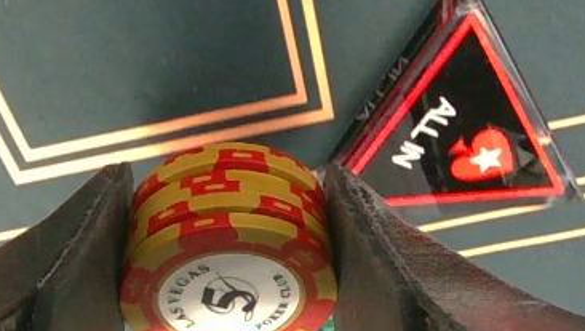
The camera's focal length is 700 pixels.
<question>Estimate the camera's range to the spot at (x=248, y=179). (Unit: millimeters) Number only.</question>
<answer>127</answer>
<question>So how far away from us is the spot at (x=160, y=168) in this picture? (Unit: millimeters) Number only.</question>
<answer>135</answer>
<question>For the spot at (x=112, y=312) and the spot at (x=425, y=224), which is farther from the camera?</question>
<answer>spot at (x=425, y=224)</answer>
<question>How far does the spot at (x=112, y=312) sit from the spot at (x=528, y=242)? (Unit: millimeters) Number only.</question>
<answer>124</answer>
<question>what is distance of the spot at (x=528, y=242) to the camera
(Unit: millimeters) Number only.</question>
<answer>198</answer>
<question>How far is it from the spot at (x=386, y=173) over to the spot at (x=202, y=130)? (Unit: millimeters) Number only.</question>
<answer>45</answer>
